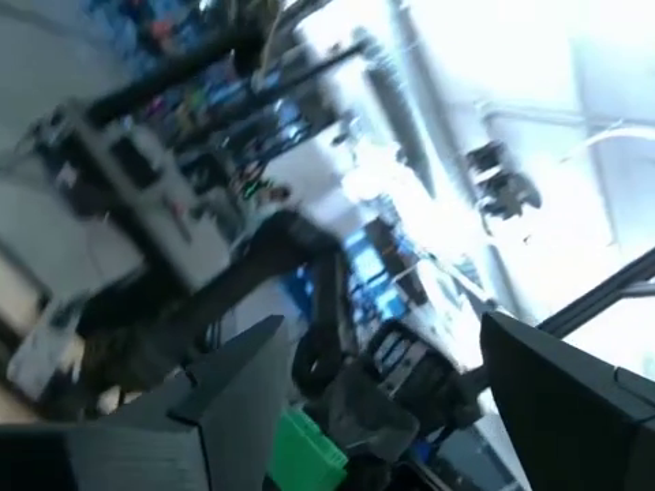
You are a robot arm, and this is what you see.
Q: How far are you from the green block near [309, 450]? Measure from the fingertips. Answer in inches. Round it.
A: 5 in
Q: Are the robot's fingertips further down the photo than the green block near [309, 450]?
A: no
